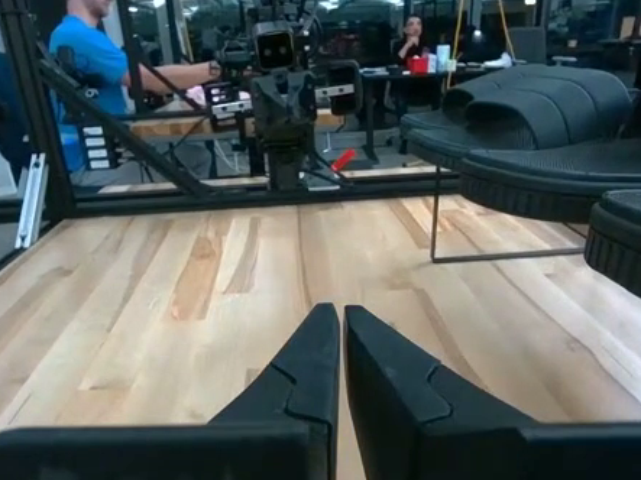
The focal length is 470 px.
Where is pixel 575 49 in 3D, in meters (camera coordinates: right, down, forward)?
(2.316, -1.733, 4.346)

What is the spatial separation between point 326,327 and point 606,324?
41.4 centimetres

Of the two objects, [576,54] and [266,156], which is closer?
[266,156]

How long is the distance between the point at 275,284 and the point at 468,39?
4642 mm

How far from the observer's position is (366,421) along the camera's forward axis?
87 mm

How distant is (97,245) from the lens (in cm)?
62.7

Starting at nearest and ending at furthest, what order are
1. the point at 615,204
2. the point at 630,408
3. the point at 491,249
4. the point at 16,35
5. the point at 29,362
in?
the point at 615,204 < the point at 630,408 < the point at 29,362 < the point at 491,249 < the point at 16,35

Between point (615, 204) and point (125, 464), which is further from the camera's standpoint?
point (615, 204)

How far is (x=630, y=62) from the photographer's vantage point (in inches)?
156.07

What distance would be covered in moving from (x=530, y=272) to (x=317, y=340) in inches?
18.96

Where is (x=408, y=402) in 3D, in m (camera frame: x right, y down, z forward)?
(0.012, 0.023, 0.066)

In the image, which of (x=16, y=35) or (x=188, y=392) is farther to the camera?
(x=16, y=35)

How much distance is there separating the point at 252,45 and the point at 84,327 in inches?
14.66

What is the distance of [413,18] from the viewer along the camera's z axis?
4447mm

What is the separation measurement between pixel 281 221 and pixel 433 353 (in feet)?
1.150

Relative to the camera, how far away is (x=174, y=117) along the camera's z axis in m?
1.754

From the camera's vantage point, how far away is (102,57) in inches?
73.67

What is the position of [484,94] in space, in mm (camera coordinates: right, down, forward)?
(118, -105, 345)

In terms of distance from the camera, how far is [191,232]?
2.161 feet

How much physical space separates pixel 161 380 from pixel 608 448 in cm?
37.3

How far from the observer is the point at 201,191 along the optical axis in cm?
75.6

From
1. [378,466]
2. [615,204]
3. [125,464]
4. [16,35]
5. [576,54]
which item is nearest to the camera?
[125,464]

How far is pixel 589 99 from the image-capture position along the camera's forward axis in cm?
29.8
